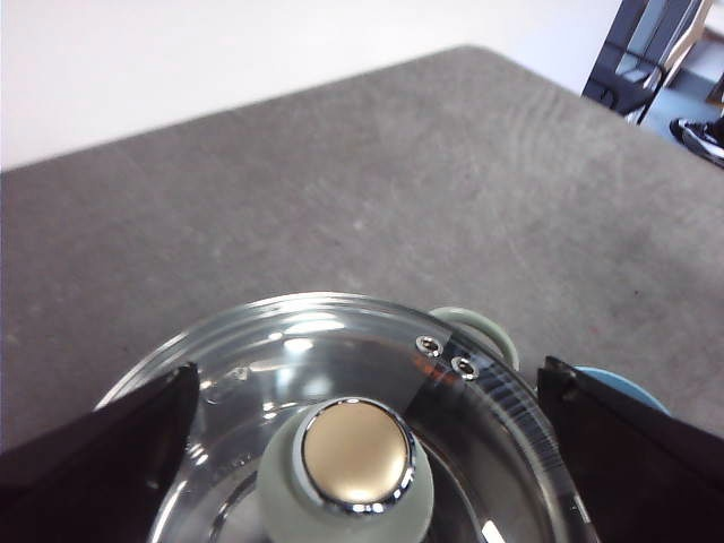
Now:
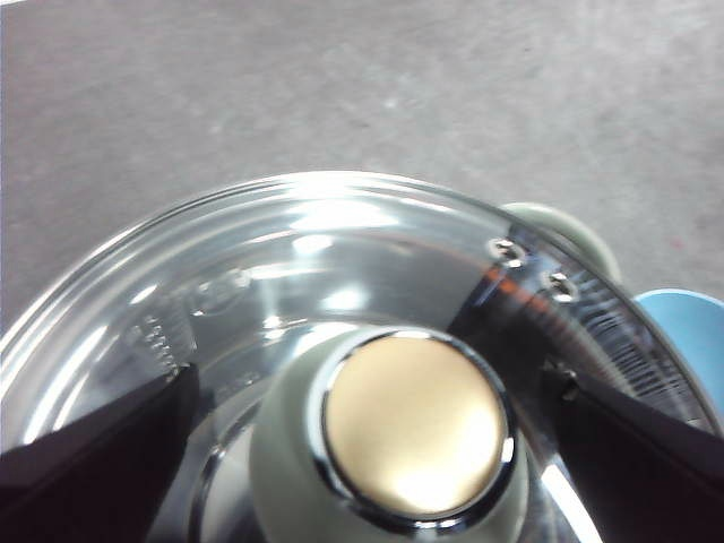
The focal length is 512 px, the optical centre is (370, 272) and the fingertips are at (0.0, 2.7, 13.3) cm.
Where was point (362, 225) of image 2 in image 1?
[332, 330]
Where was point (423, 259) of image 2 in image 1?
[375, 353]
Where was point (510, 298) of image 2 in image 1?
[433, 378]
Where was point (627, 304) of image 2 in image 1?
[514, 375]
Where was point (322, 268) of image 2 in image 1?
[303, 362]
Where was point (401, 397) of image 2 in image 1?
[347, 438]
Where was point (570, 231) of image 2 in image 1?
[483, 326]
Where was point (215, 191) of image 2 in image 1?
[226, 312]
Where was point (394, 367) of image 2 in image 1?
[343, 420]
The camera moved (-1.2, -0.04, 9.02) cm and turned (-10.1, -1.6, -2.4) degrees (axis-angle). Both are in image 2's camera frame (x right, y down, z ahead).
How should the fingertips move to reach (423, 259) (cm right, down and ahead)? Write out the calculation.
Match in image 1: (375, 353)
Lens distortion: small
With the camera's turn undone = (375, 353) rotated by (10.1, 1.6, 2.4) degrees = (388, 263)
Disparity in x = 388 − 423 = -35 px
Pixels from centre = 388 − 370 = 18 px
Depth = (focal length × move right − pixels from centre × move ahead) / disparity = (512 × (-1.2) − 18 × 9.02) / (-35) = (-614.4 − 162.36) / (-35) = -776.76 / (-35) = 22.2 cm
Right of the camera = (x − centre x) × depth / focal length = (423 − 370) × 22.2 / 512 = 2.3 cm
Down from the camera = (y − centre y) × depth / focal length = (259 − 272) × 22.2 / 512 = -0.6 cm
Offset = (right, down, depth) − fingertips = (2.3, -0.6, 22.2) − (0.0, 2.7, 13.3) = (2.3, -3.3, 8.9) cm
Between the fingers? no
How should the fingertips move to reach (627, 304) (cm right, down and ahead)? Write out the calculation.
Match in image 1: (514, 375)
Lens distortion: small
With the camera's turn undone = (514, 375) rotated by (10.1, 1.6, 2.4) degrees = (524, 290)
Disparity in x = 524 − 627 = -103 px
Pixels from centre = 524 − 370 = 154 px
Depth = (focal length × move right − pixels from centre × move ahead) / disparity = (512 × (-1.2) − 154 × 9.02) / (-103) = (-614.4 − 1389.08) / (-103) = -2003.48 / (-103) = 19.5 cm
Right of the camera = (x − centre x) × depth / focal length = (627 − 370) × 19.5 / 512 = 9.8 cm
Down from the camera = (y − centre y) × depth / focal length = (304 − 272) × 19.5 / 512 = 1.2 cm
Offset = (right, down, depth) − fingertips = (9.8, 1.2, 19.5) − (0.0, 2.7, 13.3) = (9.8, -1.5, 6.2) cm
Between the fingers? no
